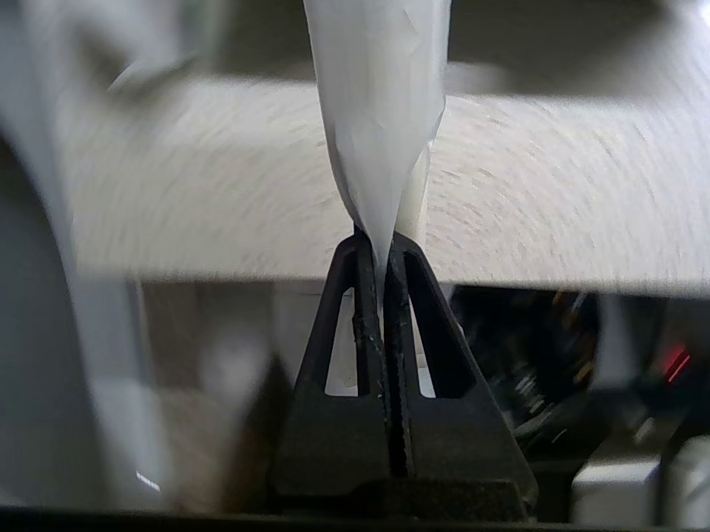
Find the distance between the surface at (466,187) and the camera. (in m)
0.252 m.
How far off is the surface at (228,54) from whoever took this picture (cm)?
23.3 cm.
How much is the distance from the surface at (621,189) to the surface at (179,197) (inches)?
9.1 in.
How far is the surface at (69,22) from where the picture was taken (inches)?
8.9 in.
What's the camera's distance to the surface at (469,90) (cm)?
23.6 cm.
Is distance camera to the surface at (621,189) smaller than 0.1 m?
Nope.
